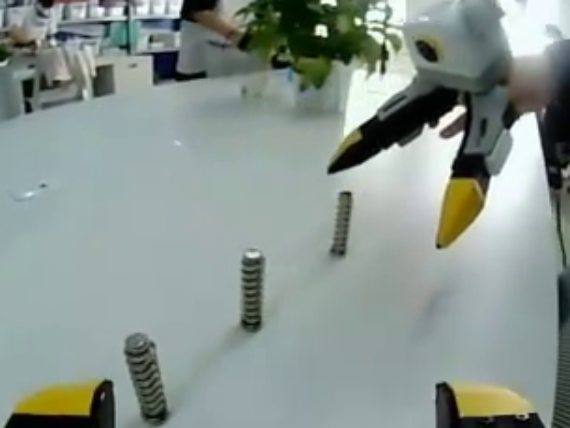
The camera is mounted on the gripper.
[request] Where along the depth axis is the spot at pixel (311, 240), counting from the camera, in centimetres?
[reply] 37.7
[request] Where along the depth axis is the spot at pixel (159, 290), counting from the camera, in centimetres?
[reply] 28.9
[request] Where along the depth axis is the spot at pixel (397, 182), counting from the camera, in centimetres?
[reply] 53.3
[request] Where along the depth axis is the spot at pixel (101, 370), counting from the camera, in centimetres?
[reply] 21.0
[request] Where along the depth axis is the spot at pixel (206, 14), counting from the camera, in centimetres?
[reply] 132.0
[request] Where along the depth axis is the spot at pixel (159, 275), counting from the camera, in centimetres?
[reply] 30.8
